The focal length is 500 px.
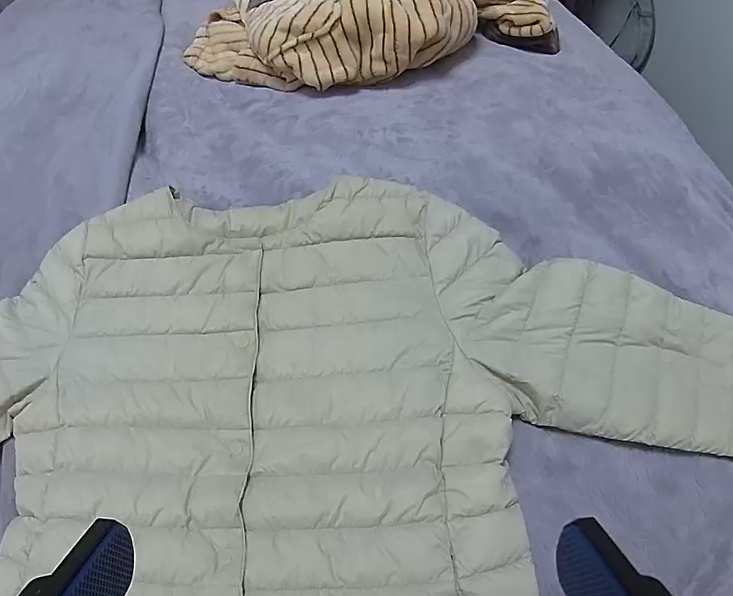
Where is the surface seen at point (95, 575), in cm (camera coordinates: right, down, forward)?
(-5.6, 5.5, 8.0)

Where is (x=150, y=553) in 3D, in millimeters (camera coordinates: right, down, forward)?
(-150, 173, 292)

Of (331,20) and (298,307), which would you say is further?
(331,20)

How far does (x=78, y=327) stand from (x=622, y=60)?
913mm

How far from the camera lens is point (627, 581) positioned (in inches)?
2.96

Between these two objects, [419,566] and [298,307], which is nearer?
[419,566]

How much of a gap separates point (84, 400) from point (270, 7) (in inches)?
22.26

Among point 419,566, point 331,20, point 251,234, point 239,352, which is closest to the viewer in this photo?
point 419,566

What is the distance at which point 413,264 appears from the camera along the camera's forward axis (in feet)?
1.465

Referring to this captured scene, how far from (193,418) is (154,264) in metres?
0.164

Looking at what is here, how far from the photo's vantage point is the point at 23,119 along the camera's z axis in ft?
2.028

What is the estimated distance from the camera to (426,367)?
392mm

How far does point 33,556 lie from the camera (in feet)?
0.904

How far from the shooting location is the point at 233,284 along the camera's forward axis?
44.1cm

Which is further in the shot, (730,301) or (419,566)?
(730,301)

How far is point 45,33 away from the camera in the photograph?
0.811 meters

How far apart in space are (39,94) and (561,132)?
0.779 meters

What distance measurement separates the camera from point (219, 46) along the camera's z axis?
2.248ft

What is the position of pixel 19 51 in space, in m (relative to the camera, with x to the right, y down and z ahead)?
(-0.705, -0.559, 0.779)

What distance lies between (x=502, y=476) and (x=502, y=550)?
5.4 centimetres

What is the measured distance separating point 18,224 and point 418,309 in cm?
48.5

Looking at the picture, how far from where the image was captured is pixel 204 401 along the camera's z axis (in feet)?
1.234

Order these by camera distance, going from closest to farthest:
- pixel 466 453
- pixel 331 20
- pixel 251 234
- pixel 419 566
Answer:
1. pixel 419 566
2. pixel 466 453
3. pixel 251 234
4. pixel 331 20
